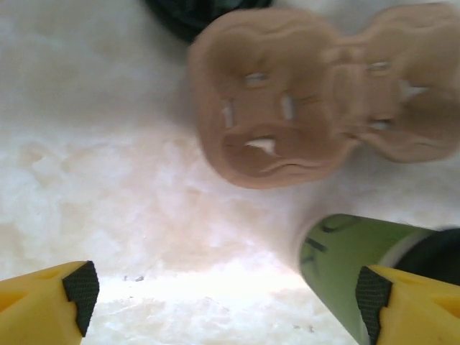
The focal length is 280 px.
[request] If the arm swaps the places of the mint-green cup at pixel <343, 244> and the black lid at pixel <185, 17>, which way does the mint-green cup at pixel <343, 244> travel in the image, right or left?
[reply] Left
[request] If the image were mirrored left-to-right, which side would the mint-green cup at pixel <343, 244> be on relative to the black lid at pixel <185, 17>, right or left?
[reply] Left
